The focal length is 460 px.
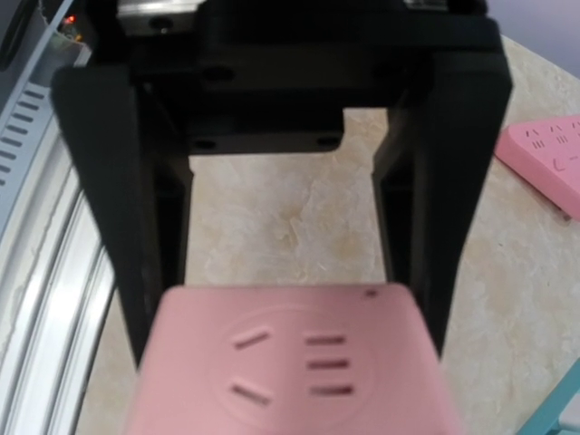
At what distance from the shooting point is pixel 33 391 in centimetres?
28.5

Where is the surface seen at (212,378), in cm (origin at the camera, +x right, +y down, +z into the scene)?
(-1.3, 2.8, 7.8)

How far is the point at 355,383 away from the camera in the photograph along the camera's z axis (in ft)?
0.255

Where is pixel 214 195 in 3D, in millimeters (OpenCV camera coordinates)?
(-56, -18, 359)

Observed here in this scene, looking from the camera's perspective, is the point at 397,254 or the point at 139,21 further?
the point at 397,254

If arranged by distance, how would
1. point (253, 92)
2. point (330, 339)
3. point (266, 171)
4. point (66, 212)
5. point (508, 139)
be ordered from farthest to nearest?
point (508, 139) > point (266, 171) > point (66, 212) > point (253, 92) > point (330, 339)

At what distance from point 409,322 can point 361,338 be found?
0.012 meters

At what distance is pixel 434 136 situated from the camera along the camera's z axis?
99 millimetres

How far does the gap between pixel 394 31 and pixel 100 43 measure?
6.4cm

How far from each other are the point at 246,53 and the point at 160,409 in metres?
0.069

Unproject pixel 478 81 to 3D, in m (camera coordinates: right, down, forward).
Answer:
(0.041, -0.029, 0.093)

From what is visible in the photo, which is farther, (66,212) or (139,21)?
(66,212)

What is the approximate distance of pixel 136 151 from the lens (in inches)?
3.69

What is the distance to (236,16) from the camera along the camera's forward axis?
0.089 m

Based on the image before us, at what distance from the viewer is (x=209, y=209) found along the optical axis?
355 millimetres

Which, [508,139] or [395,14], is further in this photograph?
[508,139]

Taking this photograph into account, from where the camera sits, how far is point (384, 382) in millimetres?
78

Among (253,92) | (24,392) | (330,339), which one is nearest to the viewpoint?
(330,339)

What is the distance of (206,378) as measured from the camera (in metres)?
0.078

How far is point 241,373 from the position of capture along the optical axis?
7.9 centimetres

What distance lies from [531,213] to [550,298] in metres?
0.091

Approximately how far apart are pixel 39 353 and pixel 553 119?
1.754ft

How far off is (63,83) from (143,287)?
0.048 m
